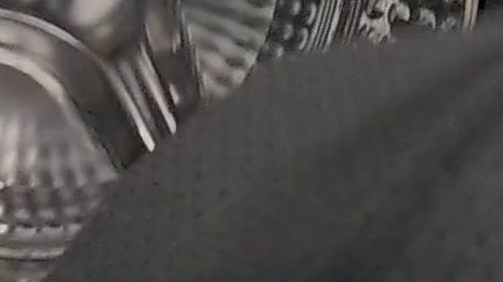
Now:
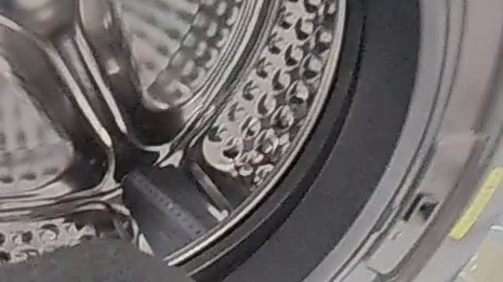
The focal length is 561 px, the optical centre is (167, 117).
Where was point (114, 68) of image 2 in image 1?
[176, 98]
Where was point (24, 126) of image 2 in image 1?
[74, 163]
